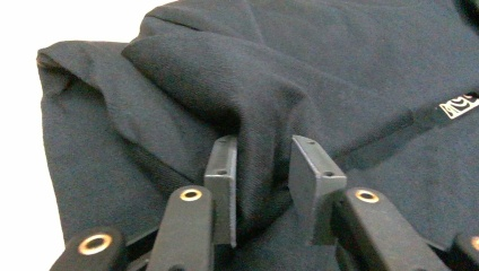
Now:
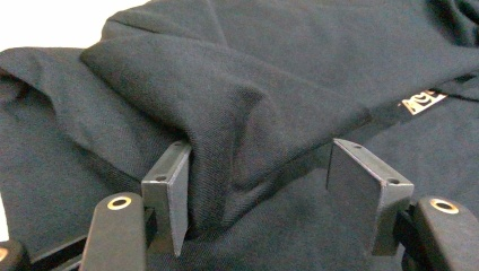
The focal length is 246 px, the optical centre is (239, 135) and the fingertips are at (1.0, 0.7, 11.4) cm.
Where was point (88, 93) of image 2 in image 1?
[135, 87]
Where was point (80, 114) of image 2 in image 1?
[129, 107]
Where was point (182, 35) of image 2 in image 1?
[222, 33]
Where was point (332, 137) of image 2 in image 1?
[372, 139]
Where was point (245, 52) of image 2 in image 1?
[282, 49]
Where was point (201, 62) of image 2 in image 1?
[248, 59]
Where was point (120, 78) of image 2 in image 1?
[167, 73]
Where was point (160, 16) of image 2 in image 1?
[199, 13]
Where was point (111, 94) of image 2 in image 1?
[156, 89]
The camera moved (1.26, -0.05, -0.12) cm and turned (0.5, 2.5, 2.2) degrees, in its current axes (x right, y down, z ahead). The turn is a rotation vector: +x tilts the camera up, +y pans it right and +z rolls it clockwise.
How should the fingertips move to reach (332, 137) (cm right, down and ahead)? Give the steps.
Match in image 1: (372, 139)
Lens distortion: small
With the camera's turn undone = (372, 139) rotated by (-0.5, -2.5, -2.2) degrees = (359, 136)
Parallax in x = 359 - 332 = 27 px
Pixels from centre = 359 - 239 = 120 px
Depth = (focal length * move right - pixels from centre * move ahead) / parallax = (246 * 1.26 - 120 * (-0.12)) / 27 = (309.96 - (-14.4)) / 27 = 324.36 / 27 = 12.0 cm
Right of the camera = (x - centre x) * depth / focal length = (332 - 239) * 12.0 / 246 = 4.5 cm
Down from the camera = (y - centre y) * depth / focal length = (137 - 135) * 12.0 / 246 = 0.1 cm
Offset = (right, down, depth) - fingertips = (4.5, 0.1, 12.0) - (1.0, 0.7, 11.4) = (3.5, -0.6, 0.6) cm
Would the fingertips close on that exact spot? maybe
